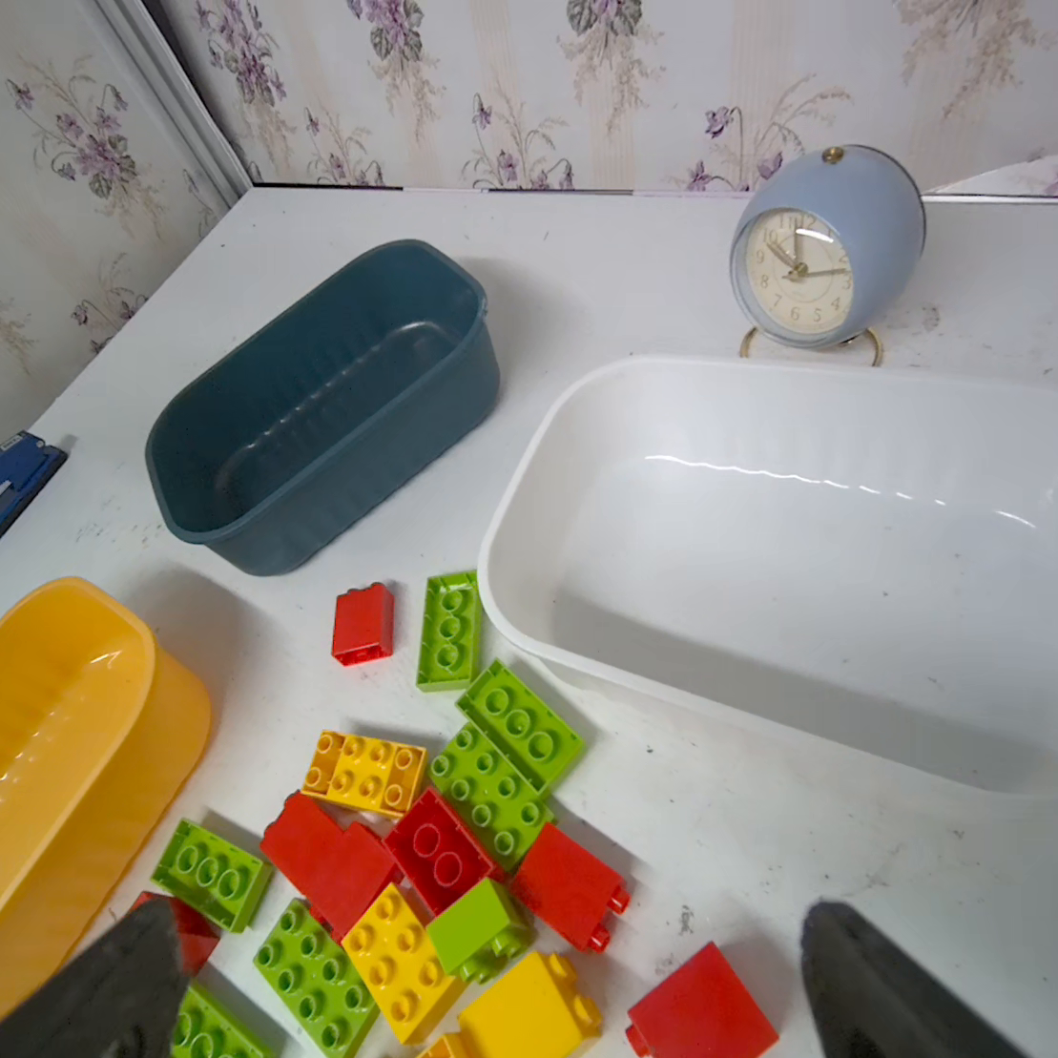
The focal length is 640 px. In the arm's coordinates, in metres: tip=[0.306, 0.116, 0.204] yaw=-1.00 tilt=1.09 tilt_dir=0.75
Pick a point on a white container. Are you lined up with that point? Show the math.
White container: pixel (896, 562)
Going straight down, the gripper lands at: (648, 992)
Error right in the picture: about 0.136 m
Error up in the picture: about 0.155 m
Picture right, in the arm's axes = (cos(yaw), sin(yaw)) = (cos(-1.00), sin(-1.00)) = (0.540, -0.841)
Picture up, in the arm's axes = (-sin(yaw), cos(yaw)) = (0.841, 0.540)
Move = error right * picture right + error up * picture up = 0.136 * (0.540, -0.841) + 0.155 * (0.841, 0.540) = (0.204, -0.031) m
New position = tip + move = (0.306, 0.116) + (0.204, -0.031) = (0.510, 0.085) m
Length of the move = sqrt(0.204^2 + (-0.031)^2) = 0.206 m
Lined up (within 0.02 m)? 0.206 >= 0.02, so no
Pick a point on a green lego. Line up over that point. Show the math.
Green lego: pixel (317, 984)
Going straight down, the gripper lands at: (648, 992)
Error right in the picture: about -0.145 m
Error up in the picture: about 0.006 m
Picture right, in the arm's axes = (cos(yaw), sin(yaw)) = (cos(-1.00), sin(-1.00)) = (0.540, -0.841)
Picture up, in the arm's axes = (-sin(yaw), cos(yaw)) = (0.841, 0.540)
Move = error right * picture right + error up * picture up = -0.145 * (0.540, -0.841) + 0.006 * (0.841, 0.540) = (-0.073, 0.125) m
New position = tip + move = (0.306, 0.116) + (-0.073, 0.125) = (0.233, 0.241) m
Length of the move = sqrt((-0.073)^2 + 0.125^2) = 0.145 m
Lined up before the move (within 0.02 m)? 0.145 >= 0.02, so no
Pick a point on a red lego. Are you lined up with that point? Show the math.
Red lego: pixel (698, 1027)
Going straight down, the gripper lands at: (648, 992)
Error right in the picture: about 0.018 m
Error up in the picture: about -0.011 m
Picture right, in the arm's axes = (cos(yaw), sin(yaw)) = (cos(-1.00), sin(-1.00)) = (0.540, -0.841)
Picture up, in the arm's axes = (-sin(yaw), cos(yaw)) = (0.841, 0.540)
Move = error right * picture right + error up * picture up = 0.018 * (0.540, -0.841) + (-0.011) * (0.841, 0.540) = (0.000, -0.021) m
New position = tip + move = (0.306, 0.116) + (0.000, -0.021) = (0.306, 0.095) m
Length of the move = sqrt(0.000^2 + (-0.021)^2) = 0.021 m
Lined up (within 0.02 m)? 0.021 >= 0.02, so no
